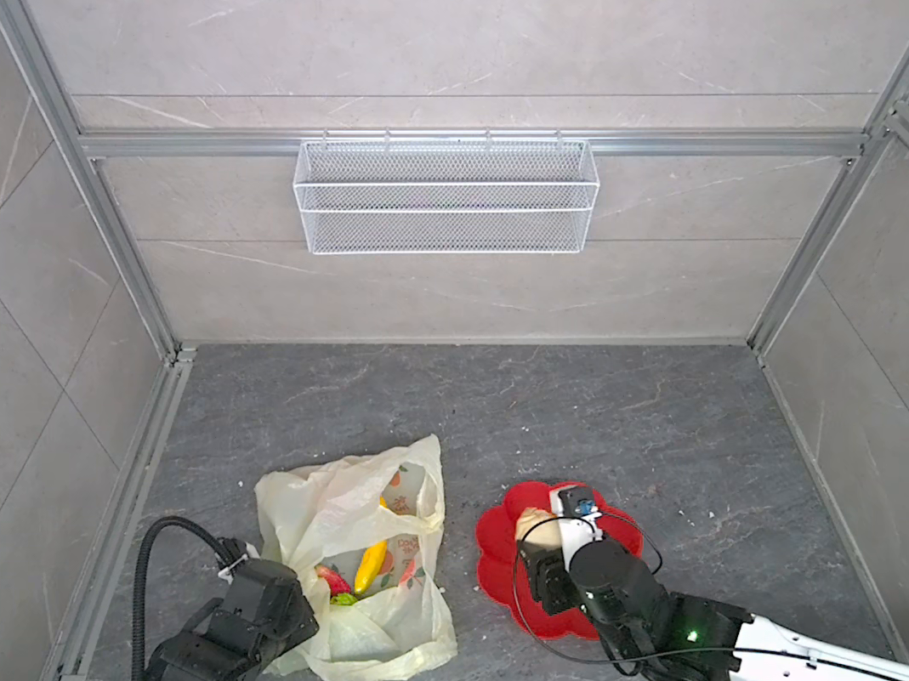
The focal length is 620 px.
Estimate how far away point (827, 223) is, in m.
1.026
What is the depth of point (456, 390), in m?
1.160
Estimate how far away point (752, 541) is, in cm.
96.6
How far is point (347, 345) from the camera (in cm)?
123.2
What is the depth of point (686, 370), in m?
1.194
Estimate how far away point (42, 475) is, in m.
0.874
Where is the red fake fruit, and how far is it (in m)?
(338, 585), 0.891 m
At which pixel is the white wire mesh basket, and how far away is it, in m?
(348, 205), 0.952 m
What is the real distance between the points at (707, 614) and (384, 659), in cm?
34.8
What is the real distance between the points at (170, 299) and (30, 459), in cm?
42.3
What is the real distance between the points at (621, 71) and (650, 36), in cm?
5.4
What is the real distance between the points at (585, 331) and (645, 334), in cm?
12.3
